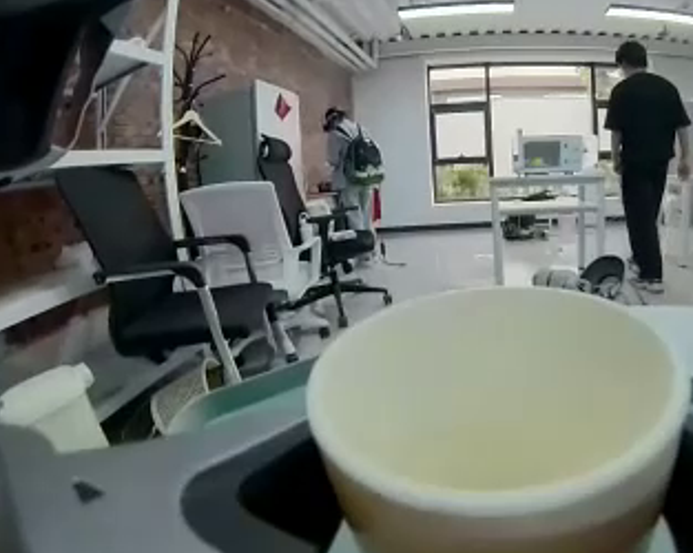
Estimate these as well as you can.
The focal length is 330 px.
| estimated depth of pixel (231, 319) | 3.9 ft |
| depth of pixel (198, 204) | 5.1 ft |
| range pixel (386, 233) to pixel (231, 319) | 13.5 ft |
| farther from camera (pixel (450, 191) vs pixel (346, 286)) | Pixel (450, 191) |
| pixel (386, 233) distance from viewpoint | 16.8 ft |
